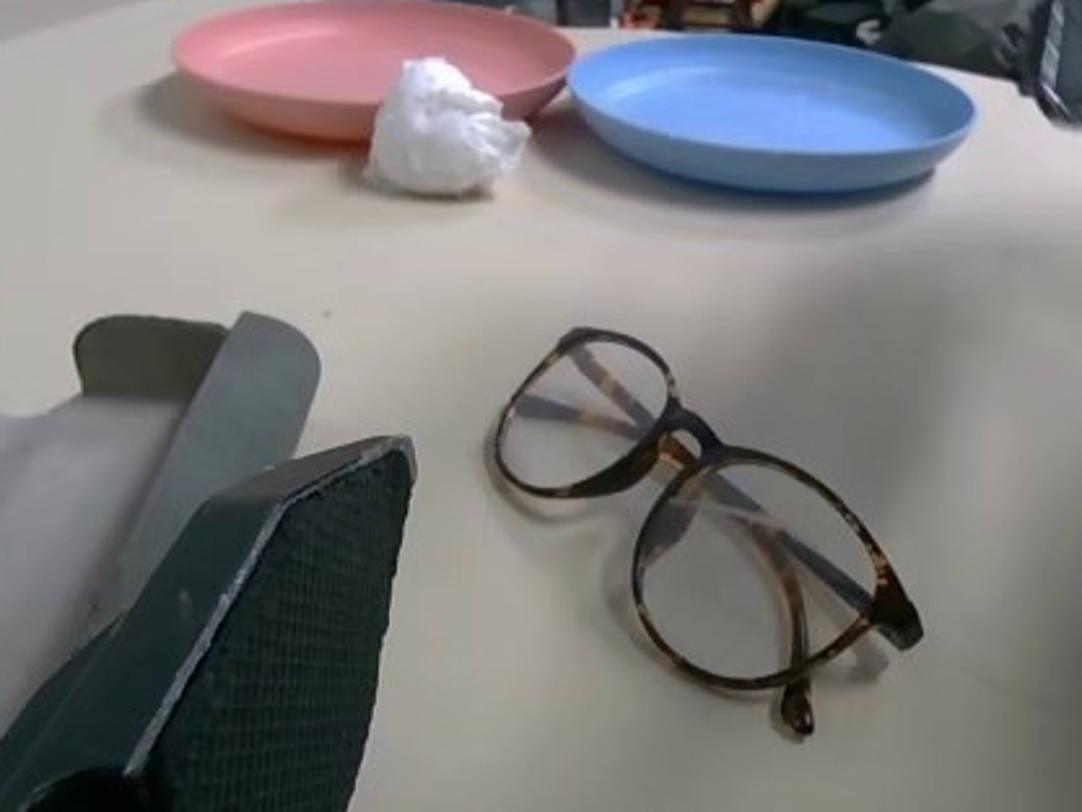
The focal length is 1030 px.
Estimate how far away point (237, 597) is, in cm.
6.7
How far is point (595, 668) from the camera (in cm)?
20.7
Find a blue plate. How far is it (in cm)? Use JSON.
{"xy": [725, 110], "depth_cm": 53.9}
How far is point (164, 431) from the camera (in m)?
0.26
